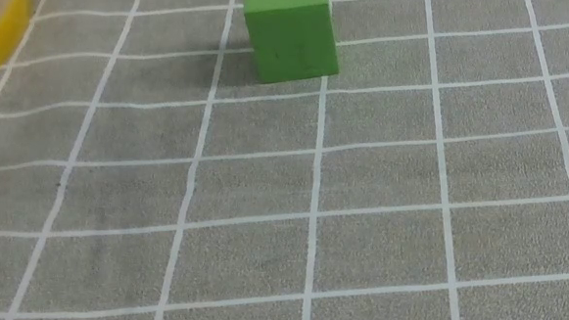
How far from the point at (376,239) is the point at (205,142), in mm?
91
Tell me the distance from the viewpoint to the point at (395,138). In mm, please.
342
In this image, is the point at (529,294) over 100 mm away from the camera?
Yes
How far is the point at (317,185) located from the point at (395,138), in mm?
37
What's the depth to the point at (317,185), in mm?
329
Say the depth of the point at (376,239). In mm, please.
302
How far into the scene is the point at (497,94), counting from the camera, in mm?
353
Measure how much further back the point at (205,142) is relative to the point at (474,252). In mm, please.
71
